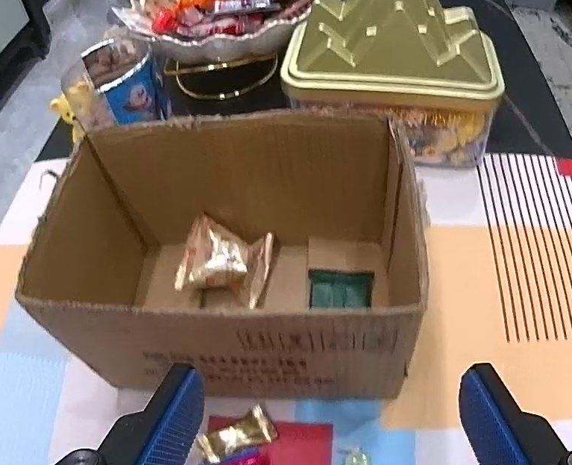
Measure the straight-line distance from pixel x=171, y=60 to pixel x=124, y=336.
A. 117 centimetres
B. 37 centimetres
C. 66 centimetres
B. 37 centimetres
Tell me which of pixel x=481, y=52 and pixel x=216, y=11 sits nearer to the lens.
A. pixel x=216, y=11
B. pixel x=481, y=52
B. pixel x=481, y=52
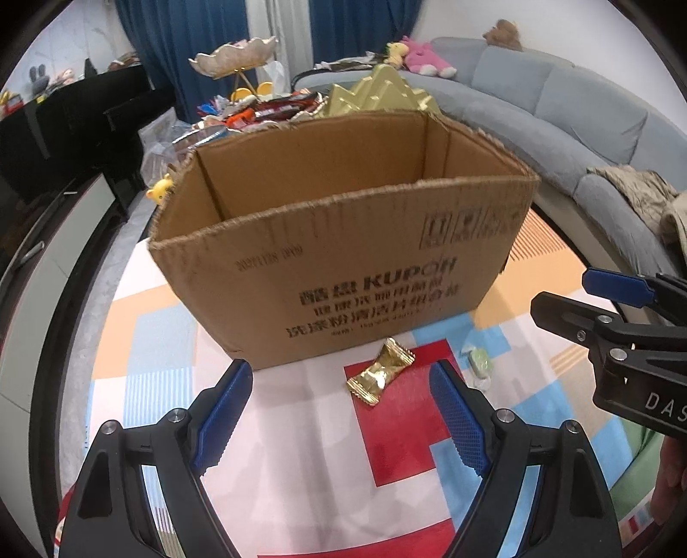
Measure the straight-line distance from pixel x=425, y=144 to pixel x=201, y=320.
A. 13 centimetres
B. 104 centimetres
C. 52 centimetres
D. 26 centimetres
D. 26 centimetres
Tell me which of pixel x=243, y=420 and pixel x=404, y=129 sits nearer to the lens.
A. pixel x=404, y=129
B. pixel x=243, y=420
B. pixel x=243, y=420
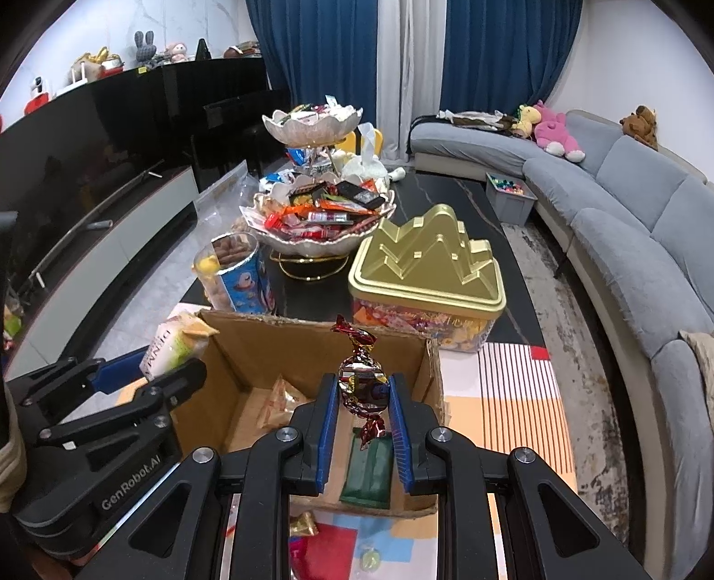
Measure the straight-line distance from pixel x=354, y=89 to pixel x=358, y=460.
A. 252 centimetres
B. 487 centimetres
A. 252 centimetres
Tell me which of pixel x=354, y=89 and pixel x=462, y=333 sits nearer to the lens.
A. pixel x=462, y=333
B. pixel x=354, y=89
A. pixel x=462, y=333
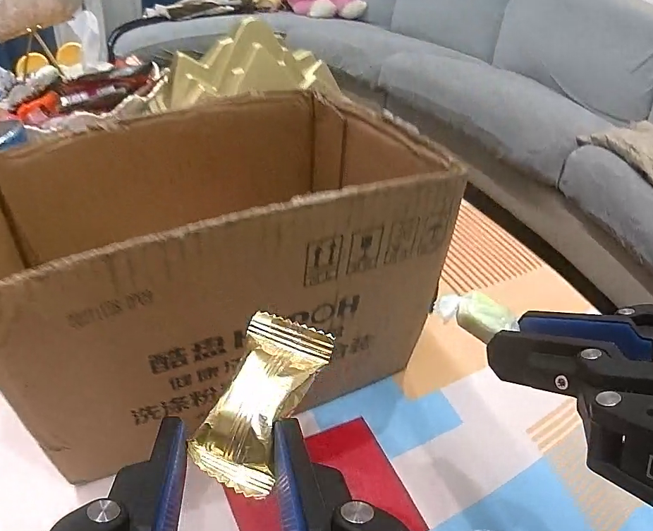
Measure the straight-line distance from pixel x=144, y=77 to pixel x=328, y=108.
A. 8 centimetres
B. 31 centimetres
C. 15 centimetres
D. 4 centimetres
B. 31 centimetres
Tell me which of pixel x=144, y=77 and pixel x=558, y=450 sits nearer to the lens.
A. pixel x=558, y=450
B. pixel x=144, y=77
A. pixel x=558, y=450
